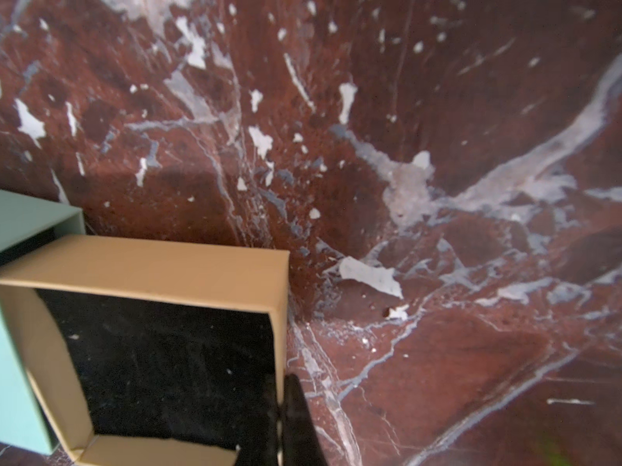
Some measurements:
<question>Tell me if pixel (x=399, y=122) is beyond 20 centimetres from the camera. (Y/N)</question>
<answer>N</answer>
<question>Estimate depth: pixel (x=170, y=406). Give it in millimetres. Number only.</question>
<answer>102</answer>
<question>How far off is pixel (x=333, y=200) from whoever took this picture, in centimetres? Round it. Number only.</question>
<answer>9</answer>
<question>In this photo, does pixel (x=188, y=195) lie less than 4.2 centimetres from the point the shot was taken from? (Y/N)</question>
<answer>N</answer>
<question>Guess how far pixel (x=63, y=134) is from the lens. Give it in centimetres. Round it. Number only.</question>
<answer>8</answer>
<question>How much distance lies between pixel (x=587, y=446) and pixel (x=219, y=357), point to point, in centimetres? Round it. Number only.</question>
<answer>18</answer>
